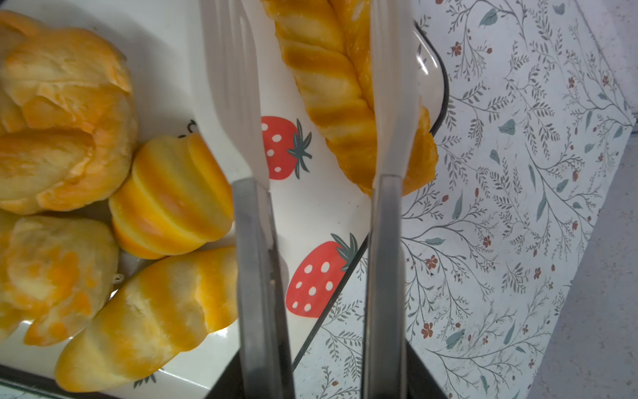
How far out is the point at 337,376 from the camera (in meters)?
0.25

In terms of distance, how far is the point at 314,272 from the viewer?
21.9 centimetres

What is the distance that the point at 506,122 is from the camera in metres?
0.29

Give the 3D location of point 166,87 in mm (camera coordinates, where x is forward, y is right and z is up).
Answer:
(165, -101, 70)

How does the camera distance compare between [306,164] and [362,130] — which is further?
[306,164]

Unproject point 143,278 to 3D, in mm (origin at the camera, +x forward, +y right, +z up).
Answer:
(153, -105, -44)

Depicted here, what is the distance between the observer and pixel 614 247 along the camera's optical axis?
418 mm

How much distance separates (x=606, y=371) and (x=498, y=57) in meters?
0.47

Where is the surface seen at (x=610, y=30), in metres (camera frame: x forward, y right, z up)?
(0.357, 0.447, 0.242)

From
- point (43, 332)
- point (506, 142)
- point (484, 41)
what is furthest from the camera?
point (506, 142)

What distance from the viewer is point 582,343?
400mm

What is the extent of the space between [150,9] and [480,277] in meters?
0.40

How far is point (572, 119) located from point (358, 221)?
1.223ft

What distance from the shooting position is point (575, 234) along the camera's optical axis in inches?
14.89

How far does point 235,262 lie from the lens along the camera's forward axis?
0.561ft

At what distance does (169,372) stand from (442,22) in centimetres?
37.6

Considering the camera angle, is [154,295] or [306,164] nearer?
[154,295]

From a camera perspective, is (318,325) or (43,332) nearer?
(43,332)

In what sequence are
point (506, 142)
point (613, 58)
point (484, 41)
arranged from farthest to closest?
point (613, 58)
point (506, 142)
point (484, 41)

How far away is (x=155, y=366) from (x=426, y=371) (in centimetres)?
16.8

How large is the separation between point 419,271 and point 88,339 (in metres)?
0.27

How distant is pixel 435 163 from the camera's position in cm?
19.3

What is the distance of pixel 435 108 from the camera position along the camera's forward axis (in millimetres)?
233
